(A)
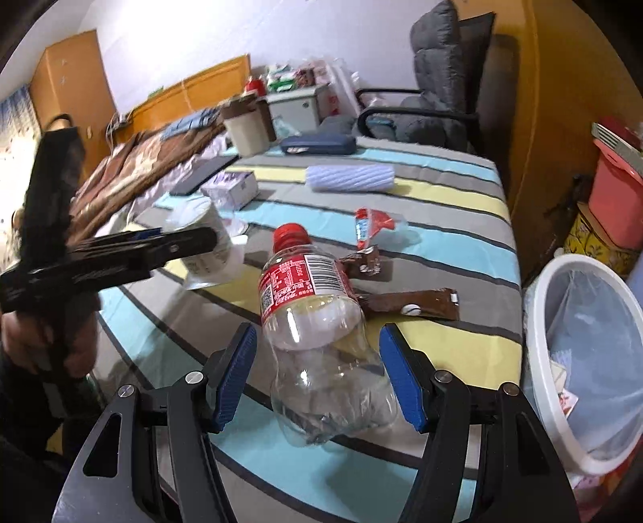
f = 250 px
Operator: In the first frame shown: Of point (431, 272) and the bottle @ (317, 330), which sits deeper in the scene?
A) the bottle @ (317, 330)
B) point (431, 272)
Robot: B
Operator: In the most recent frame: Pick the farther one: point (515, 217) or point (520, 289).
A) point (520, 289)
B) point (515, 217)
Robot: B
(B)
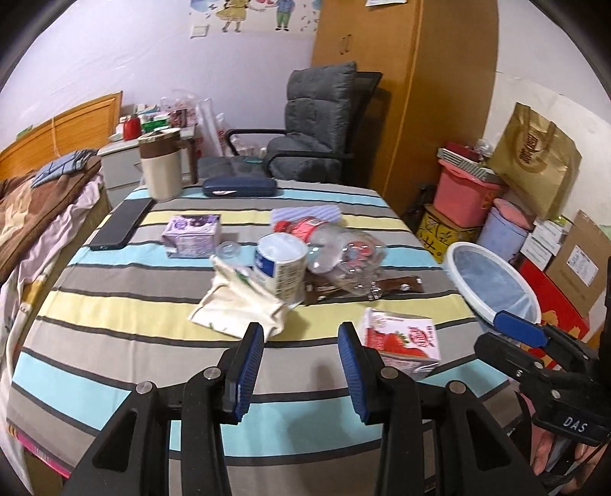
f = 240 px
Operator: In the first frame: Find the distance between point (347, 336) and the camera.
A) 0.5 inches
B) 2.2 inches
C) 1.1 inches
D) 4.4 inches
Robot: D
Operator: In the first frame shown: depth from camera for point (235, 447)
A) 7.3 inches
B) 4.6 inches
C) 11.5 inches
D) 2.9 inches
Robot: B
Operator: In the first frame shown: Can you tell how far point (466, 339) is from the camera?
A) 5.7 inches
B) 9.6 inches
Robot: A
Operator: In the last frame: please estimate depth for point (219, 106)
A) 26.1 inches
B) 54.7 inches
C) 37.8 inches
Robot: C
